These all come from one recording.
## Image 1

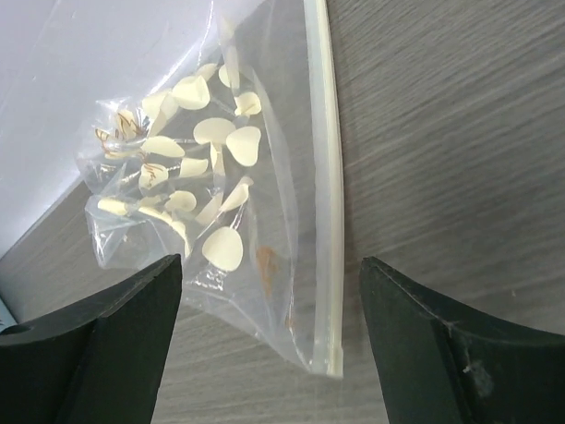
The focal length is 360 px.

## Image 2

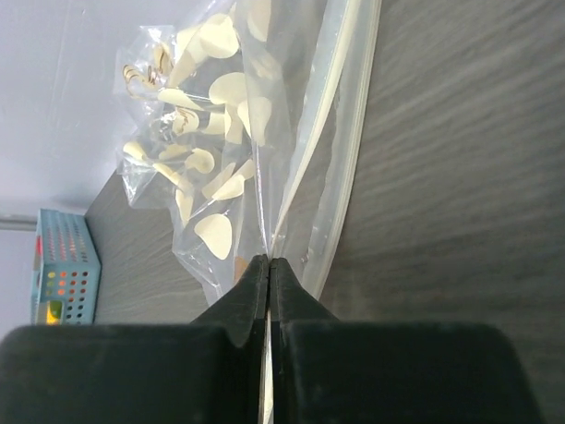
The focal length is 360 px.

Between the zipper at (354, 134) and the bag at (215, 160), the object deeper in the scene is the bag.
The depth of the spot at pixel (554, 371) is 0.091 metres.
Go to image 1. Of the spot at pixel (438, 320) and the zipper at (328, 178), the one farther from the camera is the zipper at (328, 178).
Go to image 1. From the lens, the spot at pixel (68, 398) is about 0.067 metres away.
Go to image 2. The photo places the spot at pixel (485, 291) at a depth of 0.106 metres.
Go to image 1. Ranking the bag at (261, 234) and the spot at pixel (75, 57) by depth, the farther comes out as the spot at pixel (75, 57).
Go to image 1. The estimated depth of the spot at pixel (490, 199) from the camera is 0.152 metres.
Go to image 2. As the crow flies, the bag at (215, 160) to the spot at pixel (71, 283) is 0.452 metres.
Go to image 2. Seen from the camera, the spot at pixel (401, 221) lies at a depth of 0.132 metres.
